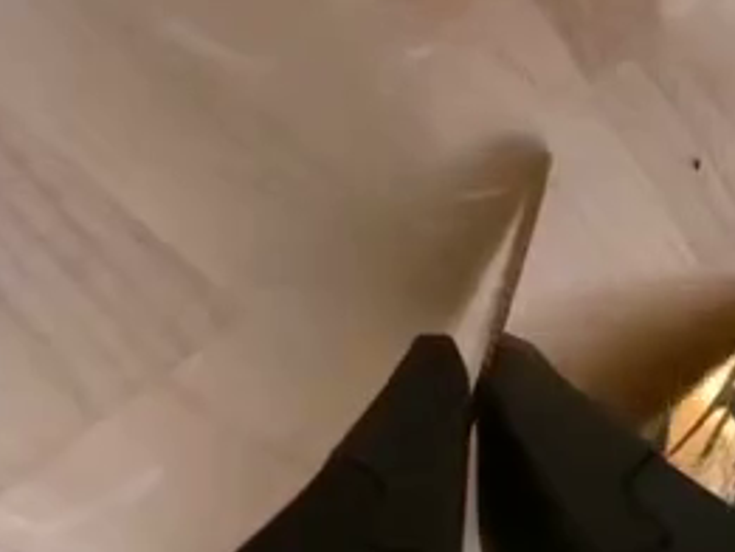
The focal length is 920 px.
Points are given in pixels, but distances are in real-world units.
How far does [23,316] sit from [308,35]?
1.69 inches

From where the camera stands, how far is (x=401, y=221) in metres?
0.102

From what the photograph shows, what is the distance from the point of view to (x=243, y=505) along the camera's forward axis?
12.6cm

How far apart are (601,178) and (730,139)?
0.017m

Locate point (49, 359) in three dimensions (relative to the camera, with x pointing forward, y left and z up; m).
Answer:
(0.102, 0.035, -0.009)

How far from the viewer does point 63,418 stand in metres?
0.108

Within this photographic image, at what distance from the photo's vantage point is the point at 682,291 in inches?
4.79

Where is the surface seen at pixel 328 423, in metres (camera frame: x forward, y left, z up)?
(0.120, 0.005, -0.019)

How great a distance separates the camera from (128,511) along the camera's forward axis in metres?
0.121

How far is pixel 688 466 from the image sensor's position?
0.462 feet

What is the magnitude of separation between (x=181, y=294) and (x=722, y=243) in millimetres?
69

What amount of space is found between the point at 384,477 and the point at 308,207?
37 mm

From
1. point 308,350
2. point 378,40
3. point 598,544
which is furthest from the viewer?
point 308,350

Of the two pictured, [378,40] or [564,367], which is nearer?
[378,40]

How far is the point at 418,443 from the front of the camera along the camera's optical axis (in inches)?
2.99

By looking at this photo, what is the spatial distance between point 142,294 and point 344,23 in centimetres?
3.7

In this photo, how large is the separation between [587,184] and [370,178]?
27 mm

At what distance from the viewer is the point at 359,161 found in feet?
0.314

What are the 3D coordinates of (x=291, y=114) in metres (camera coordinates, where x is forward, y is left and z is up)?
(0.090, 0.007, 0.016)

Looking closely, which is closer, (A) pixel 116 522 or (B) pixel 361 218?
(B) pixel 361 218

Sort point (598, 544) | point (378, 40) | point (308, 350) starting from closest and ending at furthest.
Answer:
point (598, 544), point (378, 40), point (308, 350)

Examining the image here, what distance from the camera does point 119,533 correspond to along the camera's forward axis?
12.4 cm
